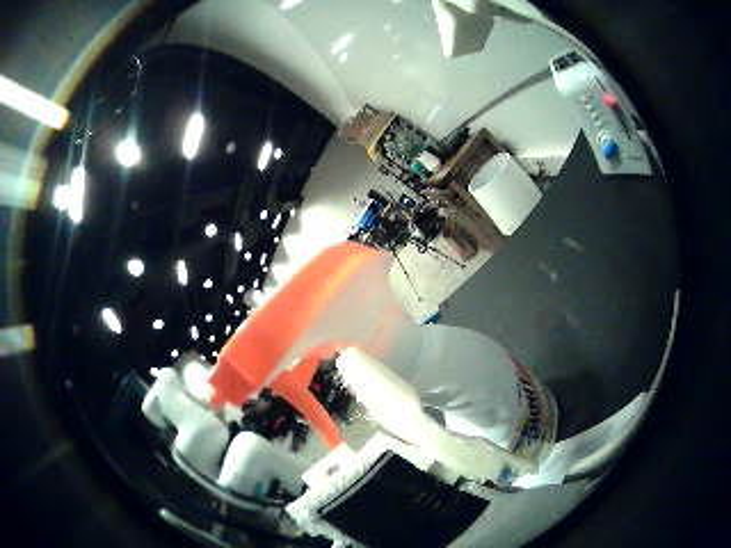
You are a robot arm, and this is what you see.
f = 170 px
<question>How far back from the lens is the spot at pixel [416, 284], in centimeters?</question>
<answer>234 cm</answer>
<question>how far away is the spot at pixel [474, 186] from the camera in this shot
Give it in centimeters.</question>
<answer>75 cm</answer>
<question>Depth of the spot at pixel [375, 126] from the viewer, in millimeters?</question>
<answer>1487 mm</answer>
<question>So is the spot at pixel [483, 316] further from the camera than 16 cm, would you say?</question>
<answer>yes</answer>
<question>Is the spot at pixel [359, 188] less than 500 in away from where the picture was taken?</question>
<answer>yes</answer>
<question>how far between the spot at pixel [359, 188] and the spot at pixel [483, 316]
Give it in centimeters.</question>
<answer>579 cm</answer>
